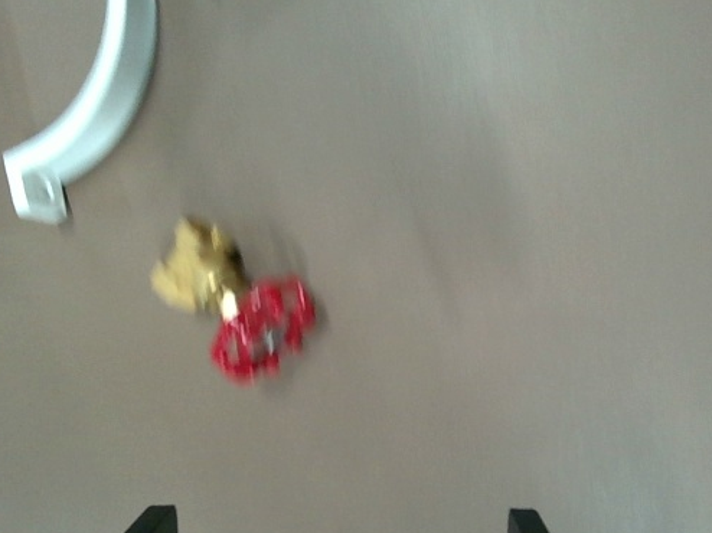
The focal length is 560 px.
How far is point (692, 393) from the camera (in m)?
0.234
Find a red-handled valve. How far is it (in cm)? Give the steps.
Location: (276, 314)
Edge pixels: (223, 370), (305, 289)
Apparent size = sqrt((305 - 223)^2 + (370 - 289)^2) = 115 px
Actual size ≈ 4.8 cm
Distance = focal length * actual size / apparent size = 560 * 4.8 / 115 = 23.4 cm
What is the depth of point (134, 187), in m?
0.273
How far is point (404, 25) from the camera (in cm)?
23.4
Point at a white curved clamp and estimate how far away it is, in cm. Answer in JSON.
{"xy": [90, 127], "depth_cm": 25.1}
